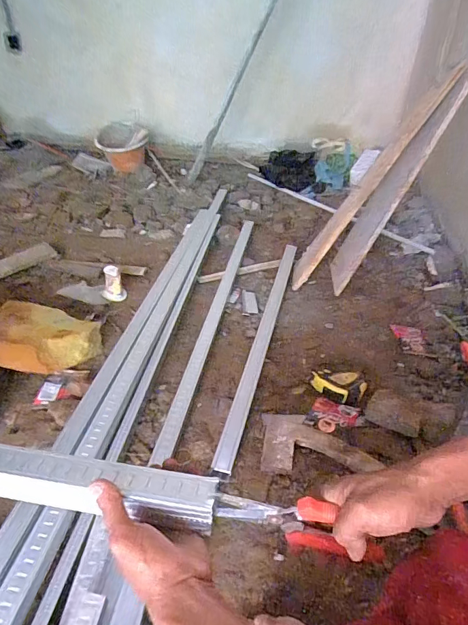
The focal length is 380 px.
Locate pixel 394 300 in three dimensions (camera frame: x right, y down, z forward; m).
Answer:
(0.468, -0.035, 1.118)

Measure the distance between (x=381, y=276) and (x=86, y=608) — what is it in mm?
1120

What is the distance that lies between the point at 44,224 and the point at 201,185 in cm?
64.7

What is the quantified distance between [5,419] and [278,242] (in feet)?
3.279

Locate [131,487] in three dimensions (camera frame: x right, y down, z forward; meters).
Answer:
(-0.094, 0.160, 0.352)

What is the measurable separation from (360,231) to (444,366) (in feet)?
1.511

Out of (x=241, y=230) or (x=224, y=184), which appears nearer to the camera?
(x=241, y=230)

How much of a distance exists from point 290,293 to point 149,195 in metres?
0.812

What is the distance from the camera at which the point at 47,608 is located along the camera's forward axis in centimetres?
46.6

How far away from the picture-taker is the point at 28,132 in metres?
1.913

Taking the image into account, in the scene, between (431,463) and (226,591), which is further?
(226,591)

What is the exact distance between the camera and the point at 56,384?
33.12 inches

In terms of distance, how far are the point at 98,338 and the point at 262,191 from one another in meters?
1.055

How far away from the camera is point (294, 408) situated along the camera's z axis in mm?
805

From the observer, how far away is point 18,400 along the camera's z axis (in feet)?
2.656

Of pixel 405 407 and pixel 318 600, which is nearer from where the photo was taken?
pixel 318 600

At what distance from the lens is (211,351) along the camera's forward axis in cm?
94.2

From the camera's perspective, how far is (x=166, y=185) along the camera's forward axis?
169.6cm

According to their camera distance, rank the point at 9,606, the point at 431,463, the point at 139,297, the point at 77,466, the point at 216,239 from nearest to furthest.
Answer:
the point at 431,463
the point at 77,466
the point at 9,606
the point at 139,297
the point at 216,239

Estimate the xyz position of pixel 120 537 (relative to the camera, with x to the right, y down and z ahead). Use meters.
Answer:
(-0.091, 0.180, 0.307)

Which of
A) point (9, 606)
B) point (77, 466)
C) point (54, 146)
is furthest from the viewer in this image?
point (54, 146)

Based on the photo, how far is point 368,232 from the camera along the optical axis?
3.795 feet

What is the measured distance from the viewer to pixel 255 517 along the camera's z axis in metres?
0.345
